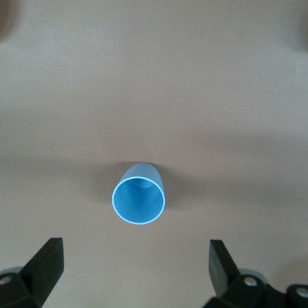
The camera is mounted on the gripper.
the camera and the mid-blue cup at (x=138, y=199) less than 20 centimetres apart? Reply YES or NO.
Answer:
NO.
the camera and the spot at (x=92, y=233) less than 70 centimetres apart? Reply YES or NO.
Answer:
YES.
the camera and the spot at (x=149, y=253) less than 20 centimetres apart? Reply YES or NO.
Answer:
NO.
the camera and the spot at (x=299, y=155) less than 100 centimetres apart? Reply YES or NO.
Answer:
YES.
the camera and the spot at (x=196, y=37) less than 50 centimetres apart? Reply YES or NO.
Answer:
YES.
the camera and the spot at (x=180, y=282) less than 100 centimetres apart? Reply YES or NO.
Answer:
YES.
